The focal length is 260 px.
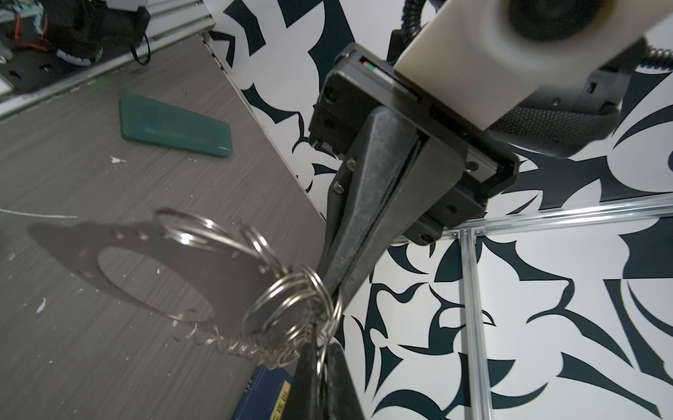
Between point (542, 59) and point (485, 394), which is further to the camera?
point (485, 394)

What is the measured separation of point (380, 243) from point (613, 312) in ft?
2.18

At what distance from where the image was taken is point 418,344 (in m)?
0.63

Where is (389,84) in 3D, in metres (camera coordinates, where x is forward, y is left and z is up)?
(0.118, -0.023, 0.054)

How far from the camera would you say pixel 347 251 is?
0.10 m

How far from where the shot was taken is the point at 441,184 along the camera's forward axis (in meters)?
0.11

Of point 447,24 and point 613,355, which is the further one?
point 613,355

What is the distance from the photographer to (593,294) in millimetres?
545

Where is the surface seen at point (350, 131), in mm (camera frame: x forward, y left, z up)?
(138, -7, 39)

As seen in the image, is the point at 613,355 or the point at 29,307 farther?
the point at 613,355

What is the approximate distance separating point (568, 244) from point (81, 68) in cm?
99.8

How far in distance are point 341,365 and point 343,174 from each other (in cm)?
8.4

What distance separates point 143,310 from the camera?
388 mm

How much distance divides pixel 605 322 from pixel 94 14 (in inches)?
35.41

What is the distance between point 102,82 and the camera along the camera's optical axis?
0.39 m

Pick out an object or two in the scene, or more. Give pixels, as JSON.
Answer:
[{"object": "chain", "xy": [217, 342]}, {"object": "keyring", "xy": [285, 307]}]

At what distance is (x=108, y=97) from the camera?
0.39 meters

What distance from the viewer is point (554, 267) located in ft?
2.00
